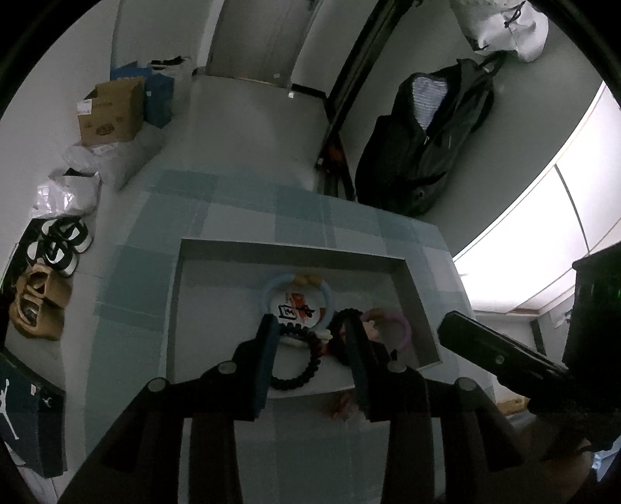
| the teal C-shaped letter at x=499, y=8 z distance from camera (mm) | not in the image |
| nearer of the surface at x=299, y=137 and the surface at x=503, y=304 | surface at x=503, y=304 |
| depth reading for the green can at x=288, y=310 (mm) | not in this picture |
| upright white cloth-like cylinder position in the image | no upright white cloth-like cylinder in this image |
